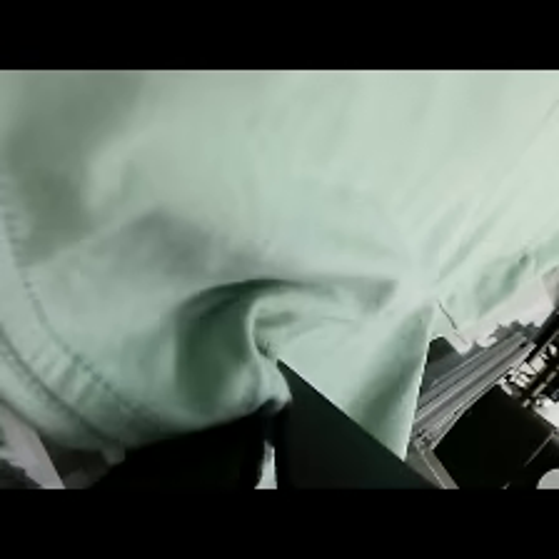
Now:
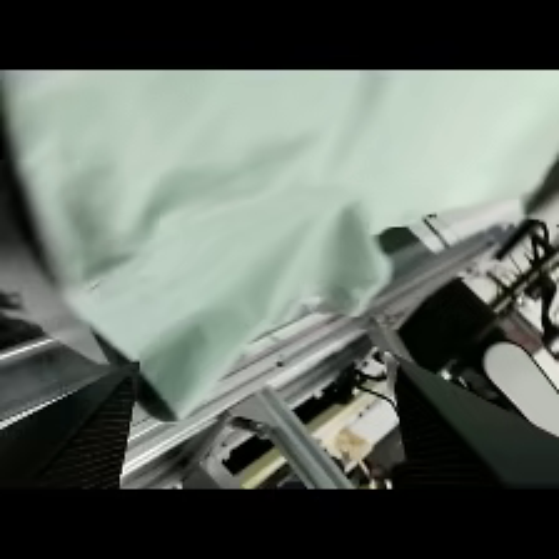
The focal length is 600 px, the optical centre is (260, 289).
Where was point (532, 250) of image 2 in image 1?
[545, 350]
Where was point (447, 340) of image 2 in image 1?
[494, 461]
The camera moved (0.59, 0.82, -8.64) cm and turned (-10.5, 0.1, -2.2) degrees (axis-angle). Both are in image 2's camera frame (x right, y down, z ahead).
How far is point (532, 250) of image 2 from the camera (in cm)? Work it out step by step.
In image 1: (545, 350)
Lens distortion: small
Without the rotation = (545, 350) rotated by (10.5, -0.1, 2.2) degrees = (542, 251)
Parallax in x = 542 - 532 = 10 px
Pixels from centre = 542 - 260 = 282 px
Depth = (focal length * move right - pixels from centre * move ahead) / parallax = (600 * 0.59 - 282 * (-8.64)) / 10 = (354 - (-2436.48)) / 10 = 2790.48 / 10 = 279.0 cm
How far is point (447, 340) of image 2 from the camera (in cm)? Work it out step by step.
In image 1: (494, 461)
Lens distortion: small
Without the rotation = (494, 461) rotated by (10.5, -0.1, 2.2) degrees = (480, 355)
Parallax in x = 480 - 447 = 33 px
Pixels from centre = 480 - 260 = 220 px
Depth = (focal length * move right - pixels from centre * move ahead) / parallax = (600 * 0.59 - 220 * (-8.64)) / 33 = (354 - (-1900.8)) / 33 = 2254.8 / 33 = 68.3 cm
